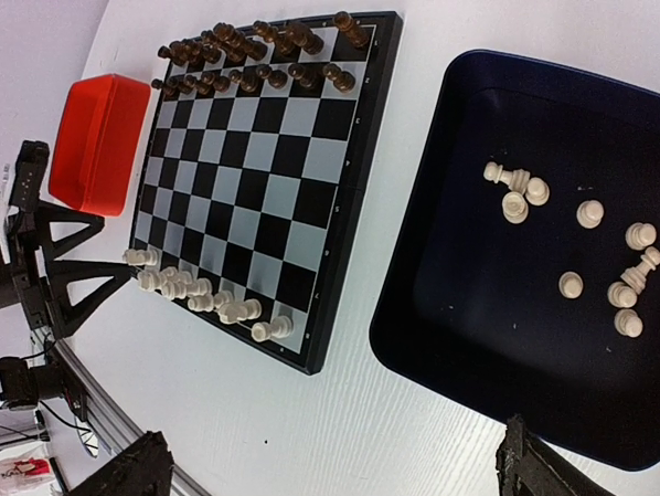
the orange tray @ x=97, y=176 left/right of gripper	Left
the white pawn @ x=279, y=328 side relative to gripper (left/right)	Left
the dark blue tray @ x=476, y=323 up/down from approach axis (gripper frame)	1.9 inches down
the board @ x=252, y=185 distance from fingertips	9.9 inches
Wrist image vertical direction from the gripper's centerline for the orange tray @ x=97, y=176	Up
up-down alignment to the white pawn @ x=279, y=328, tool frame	3.0 inches down
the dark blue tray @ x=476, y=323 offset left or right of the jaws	3.7 inches to the right
